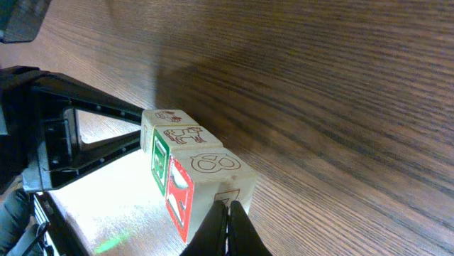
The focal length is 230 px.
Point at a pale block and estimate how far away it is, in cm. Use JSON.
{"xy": [211, 177], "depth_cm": 9.2}
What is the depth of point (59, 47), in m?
0.324
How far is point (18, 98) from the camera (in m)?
0.112
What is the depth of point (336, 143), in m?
0.108
